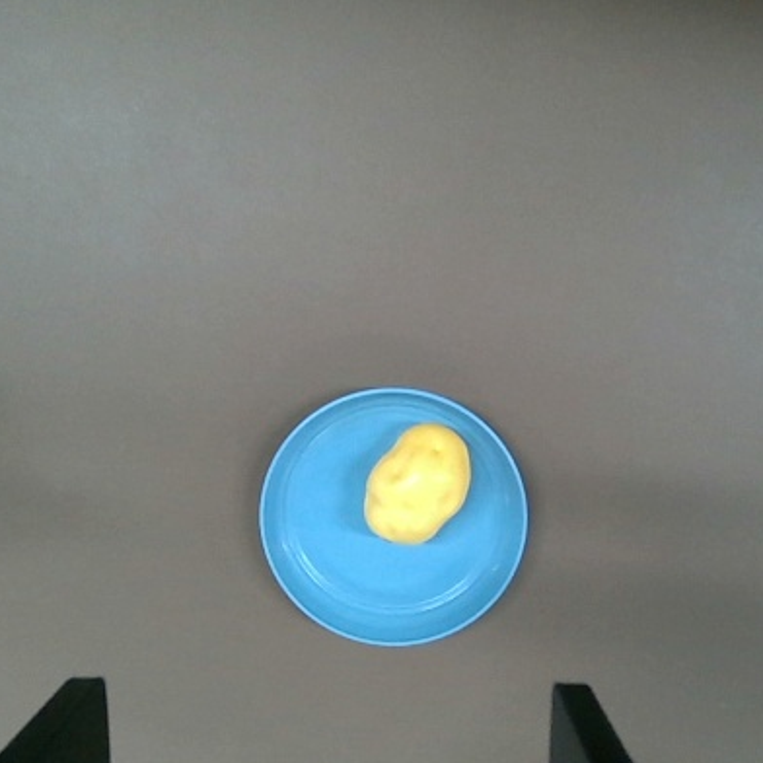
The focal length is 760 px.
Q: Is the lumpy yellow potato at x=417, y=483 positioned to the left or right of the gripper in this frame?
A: Confirmed: right.
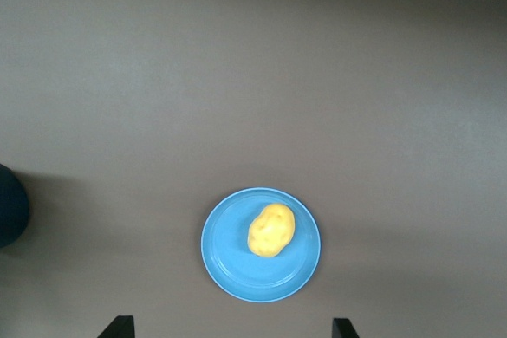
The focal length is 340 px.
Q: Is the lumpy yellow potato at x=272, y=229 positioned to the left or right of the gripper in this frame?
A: Confirmed: right.
